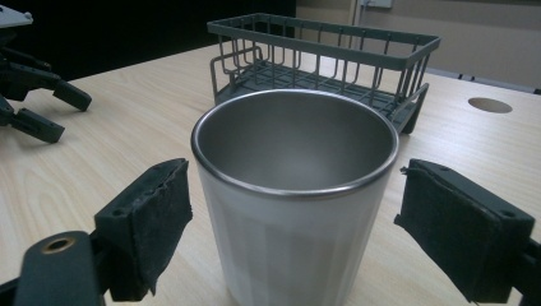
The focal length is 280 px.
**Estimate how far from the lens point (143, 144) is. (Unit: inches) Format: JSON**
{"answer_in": 12.0}

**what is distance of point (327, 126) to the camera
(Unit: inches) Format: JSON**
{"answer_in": 6.3}

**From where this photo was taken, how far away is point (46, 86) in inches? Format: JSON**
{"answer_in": 13.4}

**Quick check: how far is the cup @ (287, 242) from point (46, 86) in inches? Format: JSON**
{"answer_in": 15.3}

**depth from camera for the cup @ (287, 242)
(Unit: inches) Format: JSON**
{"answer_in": 4.0}

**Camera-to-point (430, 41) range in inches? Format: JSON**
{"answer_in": 10.0}

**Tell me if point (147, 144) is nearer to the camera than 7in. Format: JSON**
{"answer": false}

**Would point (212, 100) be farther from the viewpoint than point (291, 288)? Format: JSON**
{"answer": true}

